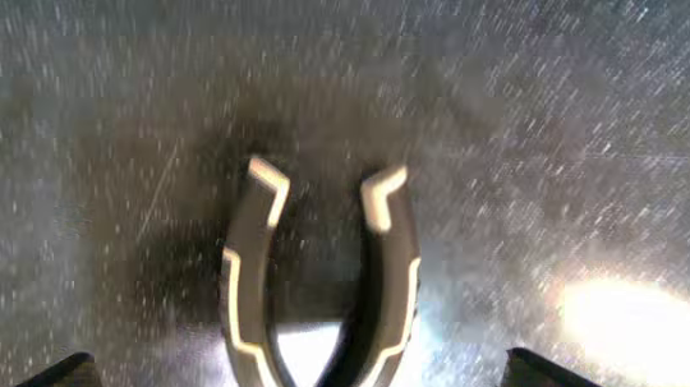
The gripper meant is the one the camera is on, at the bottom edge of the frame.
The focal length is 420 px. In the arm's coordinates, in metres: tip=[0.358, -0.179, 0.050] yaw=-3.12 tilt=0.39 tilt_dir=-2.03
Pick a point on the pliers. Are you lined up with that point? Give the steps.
Pliers: at (251, 282)
Going straight down, the gripper lands at: (277, 324)
Error right in the picture ~ -0.009 m
Error up in the picture ~ 0.018 m
Picture right, in the arm's axes = (cos(yaw), sin(yaw)) = (cos(-3.12), sin(-3.12)) = (-1.000, -0.022)
Picture up, in the arm's axes = (-sin(yaw), cos(yaw)) = (0.022, -1.000)
Move = error right * picture right + error up * picture up = -0.009 * (-1.000, -0.022) + 0.018 * (0.022, -1.000) = (0.009, -0.018) m
Target = tip + move = (0.358, -0.179) + (0.009, -0.018) = (0.367, -0.197) m
Length of the move = sqrt(0.009**2 + (-0.018)**2) = 0.02012 m
Lined up (within 0.02 m)? 0.02012 >= 0.02, so no
